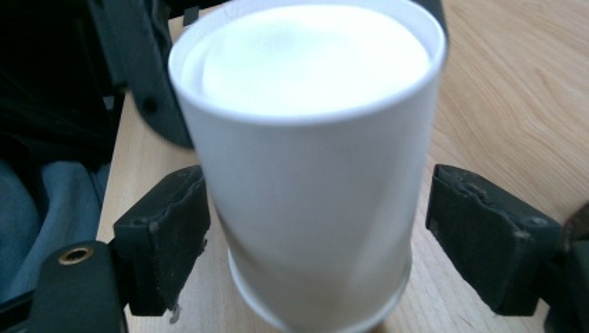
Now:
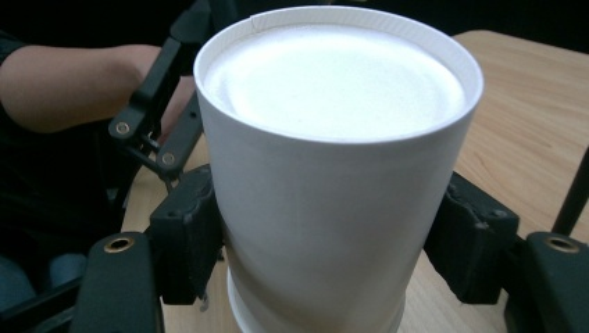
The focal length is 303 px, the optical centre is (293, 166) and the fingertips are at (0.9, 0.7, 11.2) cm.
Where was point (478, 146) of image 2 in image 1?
[540, 60]
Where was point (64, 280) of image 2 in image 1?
[58, 188]
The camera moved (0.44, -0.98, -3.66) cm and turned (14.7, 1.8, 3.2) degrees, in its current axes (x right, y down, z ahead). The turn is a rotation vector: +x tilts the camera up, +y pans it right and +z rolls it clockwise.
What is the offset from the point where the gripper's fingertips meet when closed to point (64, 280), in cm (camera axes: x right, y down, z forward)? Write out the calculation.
In image 1: (58, 188)
Lens distortion: small
With the camera's turn undone = (58, 188) rotated by (-14.7, -1.8, -3.2) degrees = (31, 286)
Parallax in x = 31 − 64 = -33 px
Pixels from centre = 31 − 293 = -262 px
Depth = (focal length × move right − pixels from centre × move ahead) ÷ parallax = (303 × 0.44 − (-262) × (-3.66)) ÷ (-33) = (133.32 − 958.92) ÷ (-33) = -825.6 ÷ (-33) = 25.0 cm
Right of the camera ≈ -19.1 cm
Down from the camera ≈ 9.6 cm
From the fingertips = (right, down, depth) − fingertips = (-19.1, 9.6, 25.0) − (0.9, 0.7, 11.2) = (-20.0, 8.9, 13.8) cm
Is that point where the fingertips would close? no
